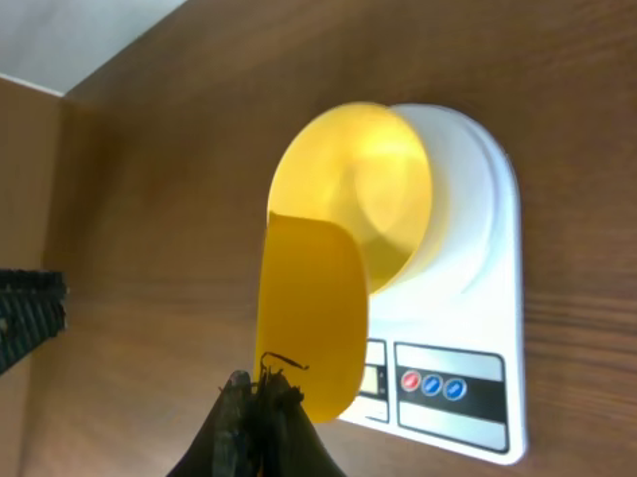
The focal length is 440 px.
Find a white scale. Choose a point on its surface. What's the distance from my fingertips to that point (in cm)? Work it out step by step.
Where the fingertips would meet: pixel (261, 394), depth ≈ 9.5 cm
White scale: pixel (442, 391), depth ≈ 26.5 cm
Forward = object depth - fingertip depth = 26.5 - 9.5 = 17.0 cm
Right of the fingertips ≈ 11.0 cm
Down from the fingertips ≈ 6.1 cm
Total distance = sqrt(forward^2 + right^2 + down^2) = sqrt(17.0^2 + 11.0^2 + 6.1^2) = 21.1 cm
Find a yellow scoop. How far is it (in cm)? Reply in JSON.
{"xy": [349, 206], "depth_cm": 30.6}
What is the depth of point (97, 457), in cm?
61.3
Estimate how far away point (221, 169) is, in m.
0.491
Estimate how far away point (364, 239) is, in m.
0.294
